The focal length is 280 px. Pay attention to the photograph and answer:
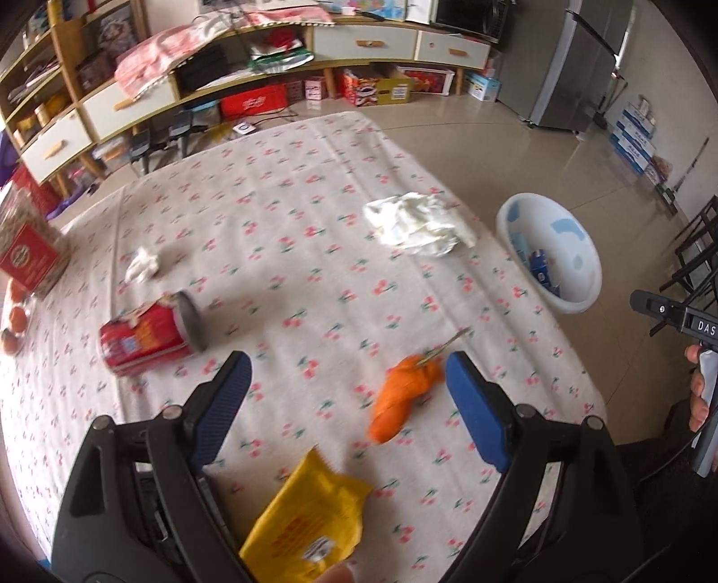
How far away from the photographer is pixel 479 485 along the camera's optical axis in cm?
15.0

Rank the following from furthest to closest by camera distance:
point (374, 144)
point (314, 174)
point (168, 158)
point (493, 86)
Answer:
1. point (493, 86)
2. point (168, 158)
3. point (374, 144)
4. point (314, 174)

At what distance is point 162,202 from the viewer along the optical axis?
279 millimetres

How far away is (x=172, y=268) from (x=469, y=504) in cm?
33.7

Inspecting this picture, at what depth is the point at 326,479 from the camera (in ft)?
0.472

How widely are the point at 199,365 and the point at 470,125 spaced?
1.337 metres

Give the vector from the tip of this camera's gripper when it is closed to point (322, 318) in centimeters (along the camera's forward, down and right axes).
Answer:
(8.9, -0.6, -2.0)

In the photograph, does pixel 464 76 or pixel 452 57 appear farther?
pixel 464 76

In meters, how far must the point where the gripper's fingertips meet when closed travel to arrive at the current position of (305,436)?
0.092

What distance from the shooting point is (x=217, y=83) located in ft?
2.488

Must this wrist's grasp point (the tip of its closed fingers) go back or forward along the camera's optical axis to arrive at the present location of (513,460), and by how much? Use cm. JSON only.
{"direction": "back", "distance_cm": 8.0}

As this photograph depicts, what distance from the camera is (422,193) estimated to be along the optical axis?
0.303 meters

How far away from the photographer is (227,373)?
0.089 meters

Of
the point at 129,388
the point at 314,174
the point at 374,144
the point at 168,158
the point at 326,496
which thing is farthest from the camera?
the point at 168,158

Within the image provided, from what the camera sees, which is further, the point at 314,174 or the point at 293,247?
the point at 314,174

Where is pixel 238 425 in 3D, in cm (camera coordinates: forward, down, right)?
(17.4, 10.7, -8.1)

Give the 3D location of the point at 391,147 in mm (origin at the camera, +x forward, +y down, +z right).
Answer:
(348, -186, 61)

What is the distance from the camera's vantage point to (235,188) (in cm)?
29.0

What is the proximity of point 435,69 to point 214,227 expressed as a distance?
1.417 m

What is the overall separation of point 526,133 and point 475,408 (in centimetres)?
159.4

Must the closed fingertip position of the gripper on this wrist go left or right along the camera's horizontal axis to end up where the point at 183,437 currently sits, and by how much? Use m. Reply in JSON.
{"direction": "left", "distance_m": 0.047}

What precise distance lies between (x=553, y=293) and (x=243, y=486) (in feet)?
1.357

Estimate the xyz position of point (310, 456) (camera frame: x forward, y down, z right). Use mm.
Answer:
(151, 112, -24)

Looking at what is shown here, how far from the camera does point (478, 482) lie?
0.152 meters

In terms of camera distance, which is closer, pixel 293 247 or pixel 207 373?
pixel 207 373

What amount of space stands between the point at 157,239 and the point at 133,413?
18.5 cm

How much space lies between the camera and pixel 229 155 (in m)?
0.321
